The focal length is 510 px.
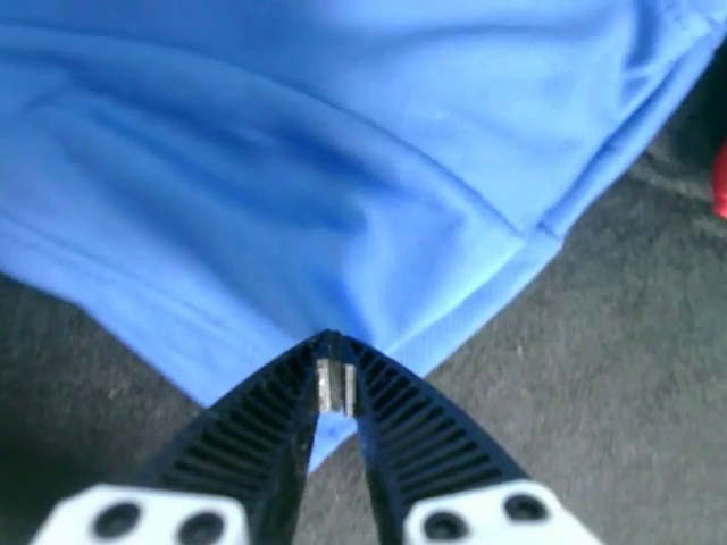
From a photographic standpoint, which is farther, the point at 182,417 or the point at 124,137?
the point at 182,417

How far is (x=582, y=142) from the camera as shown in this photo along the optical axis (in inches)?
5.60

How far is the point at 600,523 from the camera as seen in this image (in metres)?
0.184

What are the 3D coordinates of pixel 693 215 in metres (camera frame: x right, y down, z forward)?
(0.099, -0.015, 0.152)

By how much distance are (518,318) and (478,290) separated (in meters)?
0.024

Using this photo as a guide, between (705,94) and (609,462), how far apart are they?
120mm

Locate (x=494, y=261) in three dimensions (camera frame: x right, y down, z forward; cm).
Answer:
(3.8, -0.1, 14.1)

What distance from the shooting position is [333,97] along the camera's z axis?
0.426 ft

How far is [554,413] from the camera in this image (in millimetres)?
170

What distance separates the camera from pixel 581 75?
0.138m

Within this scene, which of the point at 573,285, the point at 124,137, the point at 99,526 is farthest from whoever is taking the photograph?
the point at 573,285

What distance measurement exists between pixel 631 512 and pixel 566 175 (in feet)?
0.413

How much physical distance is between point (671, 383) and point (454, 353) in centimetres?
7.3

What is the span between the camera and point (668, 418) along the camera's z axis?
6.79 inches

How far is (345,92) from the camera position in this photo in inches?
5.12

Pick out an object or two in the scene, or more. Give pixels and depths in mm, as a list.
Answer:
- blue fabric [285,170]: 135 mm

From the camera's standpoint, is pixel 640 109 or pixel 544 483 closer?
pixel 640 109

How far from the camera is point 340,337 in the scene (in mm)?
124
